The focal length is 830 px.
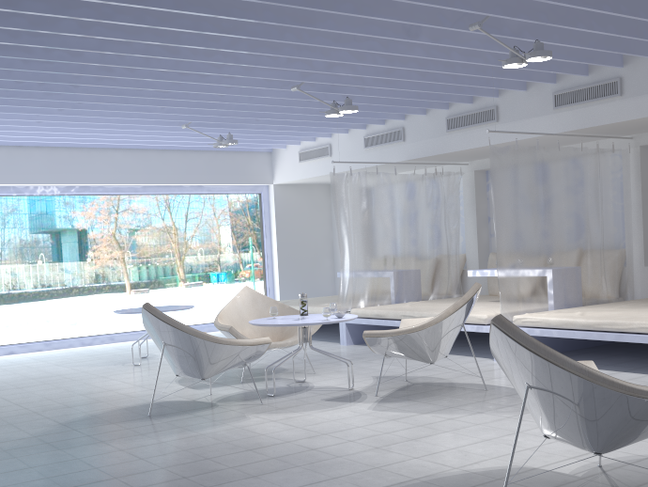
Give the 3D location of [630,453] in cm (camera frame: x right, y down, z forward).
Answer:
(146, 100, 396)

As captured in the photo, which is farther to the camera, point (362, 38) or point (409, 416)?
point (362, 38)

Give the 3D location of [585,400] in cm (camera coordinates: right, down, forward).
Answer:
(96, 58, 306)

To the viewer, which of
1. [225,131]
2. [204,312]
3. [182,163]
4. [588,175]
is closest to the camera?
[588,175]

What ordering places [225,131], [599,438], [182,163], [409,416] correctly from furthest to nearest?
1. [182,163]
2. [225,131]
3. [409,416]
4. [599,438]

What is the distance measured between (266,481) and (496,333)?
1.30m

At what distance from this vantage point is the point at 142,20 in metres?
5.06

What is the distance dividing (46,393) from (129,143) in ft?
14.0

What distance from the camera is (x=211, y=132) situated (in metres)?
9.66

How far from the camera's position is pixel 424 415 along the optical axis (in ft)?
16.7

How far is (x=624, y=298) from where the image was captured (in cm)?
827

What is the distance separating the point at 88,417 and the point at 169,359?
663mm

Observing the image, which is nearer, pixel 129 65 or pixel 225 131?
pixel 129 65

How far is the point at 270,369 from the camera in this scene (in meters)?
7.36

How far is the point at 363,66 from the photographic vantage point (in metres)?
6.95

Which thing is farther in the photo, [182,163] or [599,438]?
[182,163]

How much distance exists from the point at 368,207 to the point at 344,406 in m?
3.97

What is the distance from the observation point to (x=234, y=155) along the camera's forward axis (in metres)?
11.5

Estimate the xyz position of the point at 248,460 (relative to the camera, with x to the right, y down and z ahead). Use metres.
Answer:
(-0.38, 1.10, 4.18)

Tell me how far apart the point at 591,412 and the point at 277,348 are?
4.09m

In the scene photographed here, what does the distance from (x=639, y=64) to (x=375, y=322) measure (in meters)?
3.40

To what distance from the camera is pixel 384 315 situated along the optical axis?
8.37m

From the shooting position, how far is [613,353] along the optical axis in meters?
7.28
